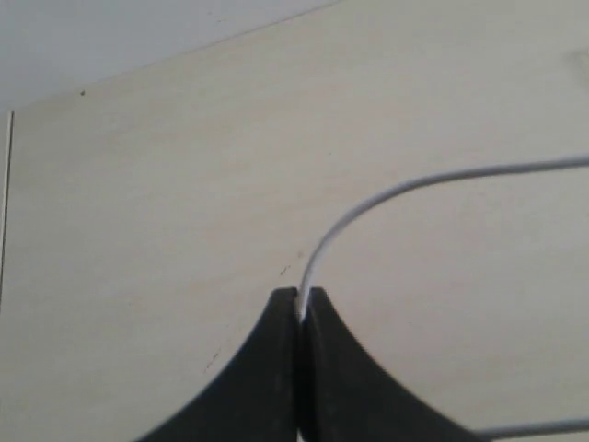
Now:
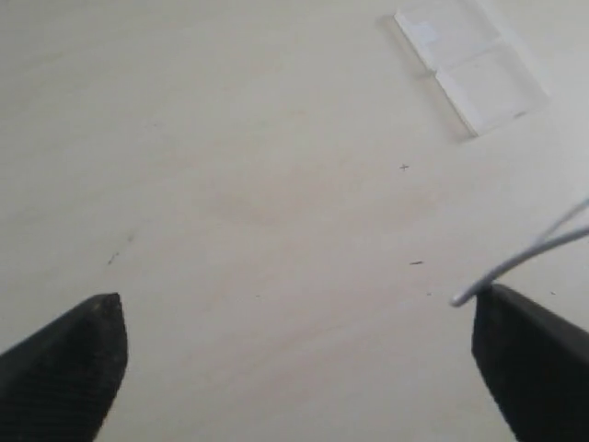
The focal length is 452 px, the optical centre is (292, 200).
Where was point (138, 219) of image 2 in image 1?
[311, 237]
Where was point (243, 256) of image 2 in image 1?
[408, 286]
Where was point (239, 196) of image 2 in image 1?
[408, 226]
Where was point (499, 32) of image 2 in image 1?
out of view
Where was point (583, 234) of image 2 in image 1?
out of view
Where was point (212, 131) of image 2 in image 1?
[385, 160]
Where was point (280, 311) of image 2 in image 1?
[444, 348]
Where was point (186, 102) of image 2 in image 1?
[362, 132]
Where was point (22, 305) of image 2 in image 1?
[211, 300]
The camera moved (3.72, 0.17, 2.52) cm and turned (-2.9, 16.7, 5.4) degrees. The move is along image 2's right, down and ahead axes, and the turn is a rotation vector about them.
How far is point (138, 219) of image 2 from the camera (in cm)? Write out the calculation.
Match in image 1: (311, 237)
Lens distortion: small
With the camera's turn undone = (311, 237) rotated by (2.9, -16.7, -5.4) degrees = (180, 219)
Disparity in x = 180 - 138 = 42 px
Pixels from centre = 180 - 292 = -112 px
Depth = (focal length * move right - pixels from centre * move ahead) / disparity = (452 * 3.72 - (-112) * 2.52) / 42 = (1681.44 - (-282.24)) / 42 = 1963.68 / 42 = 46.8 cm
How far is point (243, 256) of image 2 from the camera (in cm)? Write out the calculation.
Match in image 1: (408, 286)
Lens distortion: small
With the camera's turn undone = (408, 286) rotated by (2.9, -16.7, -5.4) degrees = (280, 255)
Disparity in x = 280 - 243 = 37 px
Pixels from centre = 280 - 292 = -12 px
Depth = (focal length * move right - pixels from centre * move ahead) / disparity = (452 * 3.72 - (-12) * 2.52) / 37 = (1681.44 - (-30.24)) / 37 = 1711.68 / 37 = 46.3 cm
